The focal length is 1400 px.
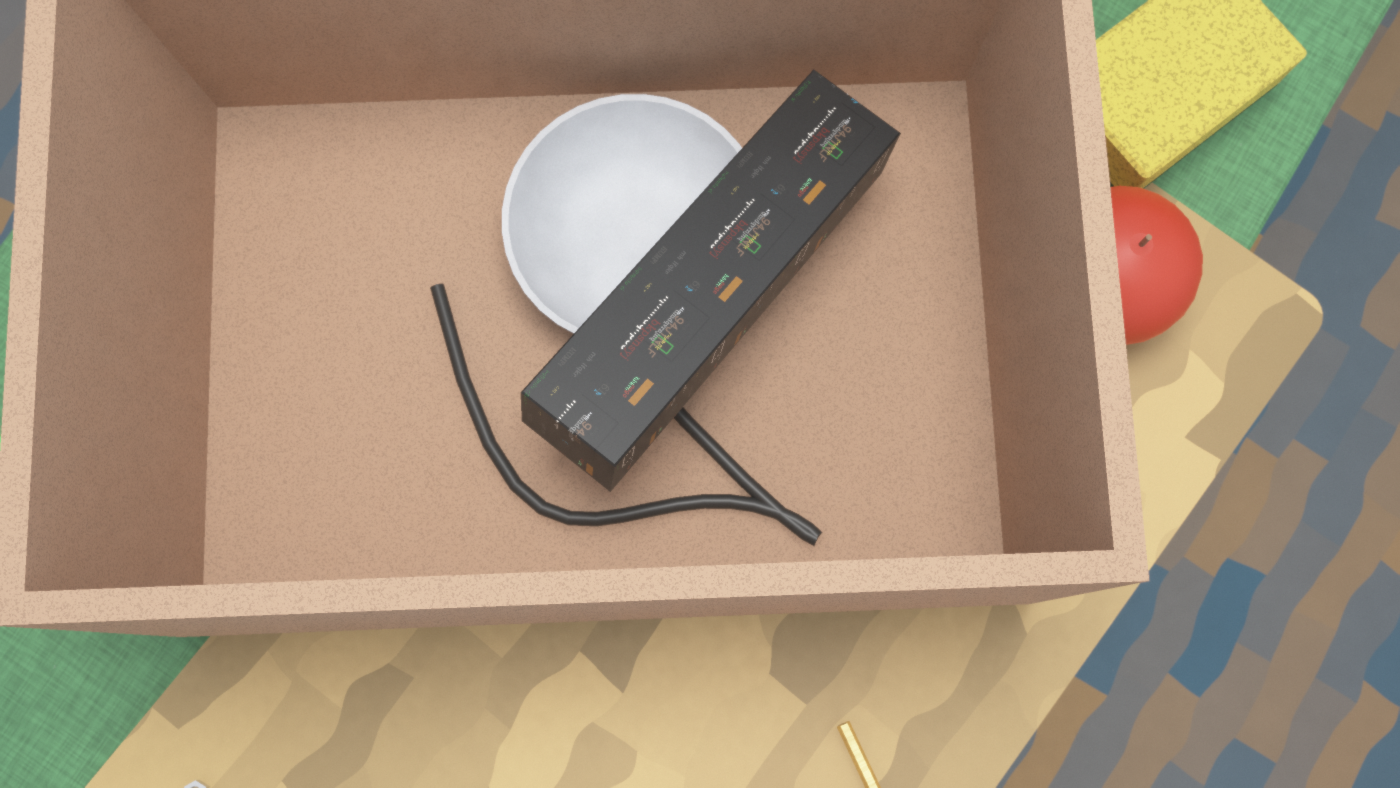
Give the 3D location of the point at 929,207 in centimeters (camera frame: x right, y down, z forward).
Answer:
(10.8, -8.8, 65.8)

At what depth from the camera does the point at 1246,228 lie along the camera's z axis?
26.07 inches

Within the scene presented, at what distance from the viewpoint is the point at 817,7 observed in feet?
1.936

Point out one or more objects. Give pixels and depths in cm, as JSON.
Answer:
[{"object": "sponge", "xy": [1184, 78], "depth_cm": 63.4}]

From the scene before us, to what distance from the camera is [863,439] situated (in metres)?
0.637

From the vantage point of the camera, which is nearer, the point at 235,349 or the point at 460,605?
the point at 460,605

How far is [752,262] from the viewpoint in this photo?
22.49 inches

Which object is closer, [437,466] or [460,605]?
[460,605]

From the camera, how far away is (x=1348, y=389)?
1.404 m

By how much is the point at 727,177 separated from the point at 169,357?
24.9cm

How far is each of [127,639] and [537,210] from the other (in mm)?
267

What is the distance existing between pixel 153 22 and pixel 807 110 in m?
0.276

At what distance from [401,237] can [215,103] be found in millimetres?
111

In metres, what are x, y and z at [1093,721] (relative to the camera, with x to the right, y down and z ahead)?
(0.378, 0.315, 1.341)

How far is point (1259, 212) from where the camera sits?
664 mm

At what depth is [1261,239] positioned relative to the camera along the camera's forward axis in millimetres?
1434

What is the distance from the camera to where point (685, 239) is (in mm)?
572
